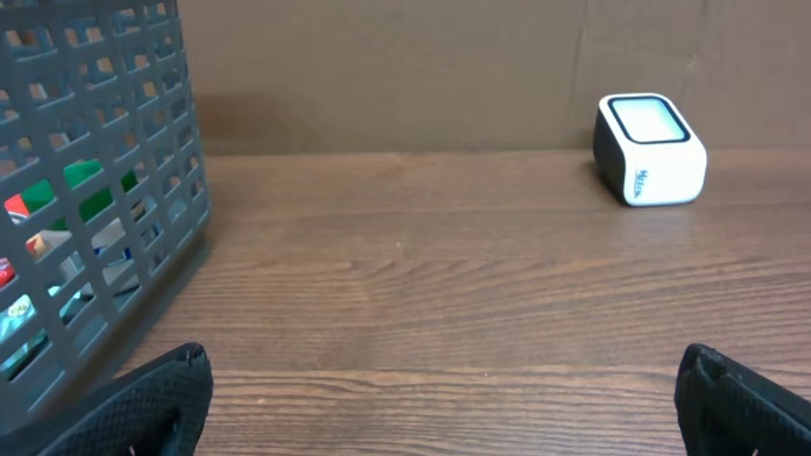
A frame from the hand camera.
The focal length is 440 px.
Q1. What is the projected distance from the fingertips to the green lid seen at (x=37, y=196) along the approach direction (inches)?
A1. ~5.6 in

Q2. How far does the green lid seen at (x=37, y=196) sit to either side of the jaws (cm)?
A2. left by 21.3 cm

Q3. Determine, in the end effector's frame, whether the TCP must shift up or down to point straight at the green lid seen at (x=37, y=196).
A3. down

